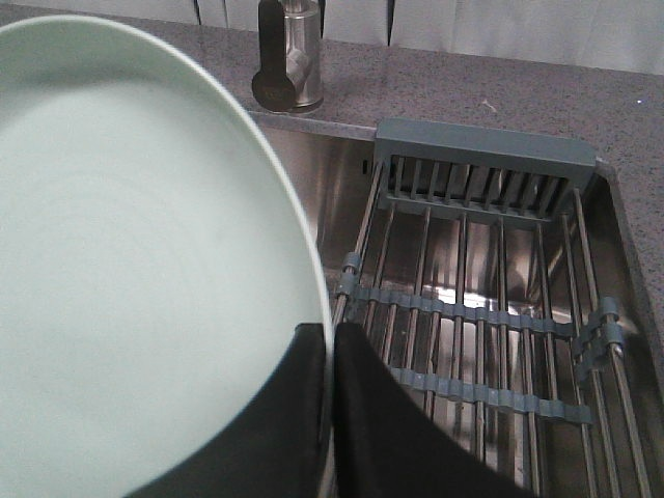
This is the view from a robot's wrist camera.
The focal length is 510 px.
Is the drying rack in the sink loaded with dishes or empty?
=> Empty
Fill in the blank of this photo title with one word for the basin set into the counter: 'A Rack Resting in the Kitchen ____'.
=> Sink
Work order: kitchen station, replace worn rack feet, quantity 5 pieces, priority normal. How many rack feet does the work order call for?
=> 5 pieces
Can you tell how far the plate at x=135, y=259 is from the camera? Measure in m. Answer in JSON.
=> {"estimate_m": 0.154}
Is the distance from the camera to the point at x=566, y=30 smaller than the distance from the camera to the point at x=319, y=285? Answer in JSON.
=> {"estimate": false}
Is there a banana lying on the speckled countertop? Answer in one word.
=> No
